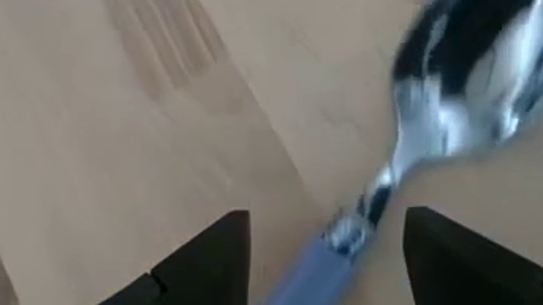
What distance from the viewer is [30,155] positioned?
157 millimetres

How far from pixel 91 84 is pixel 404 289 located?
0.345 feet

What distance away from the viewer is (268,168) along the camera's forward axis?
138 mm

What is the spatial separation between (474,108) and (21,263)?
5.41 inches

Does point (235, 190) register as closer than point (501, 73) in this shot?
No

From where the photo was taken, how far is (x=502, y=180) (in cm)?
12.3

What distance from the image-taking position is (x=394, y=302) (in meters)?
0.130

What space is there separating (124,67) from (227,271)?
8.9 cm

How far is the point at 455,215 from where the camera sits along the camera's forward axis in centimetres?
12.6

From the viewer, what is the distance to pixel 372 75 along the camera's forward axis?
0.429 ft

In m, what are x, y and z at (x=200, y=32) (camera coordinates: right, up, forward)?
(-0.020, 0.034, 0.143)

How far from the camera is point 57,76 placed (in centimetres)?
15.4

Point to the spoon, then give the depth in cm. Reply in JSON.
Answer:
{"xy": [463, 75], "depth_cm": 11.4}

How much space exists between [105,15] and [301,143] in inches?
2.76

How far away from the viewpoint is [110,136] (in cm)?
15.0

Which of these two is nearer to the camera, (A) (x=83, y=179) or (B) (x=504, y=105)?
(B) (x=504, y=105)

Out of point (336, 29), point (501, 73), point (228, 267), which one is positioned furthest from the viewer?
point (336, 29)

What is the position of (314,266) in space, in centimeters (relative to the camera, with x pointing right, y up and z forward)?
(1.1, -2.9, 13.1)
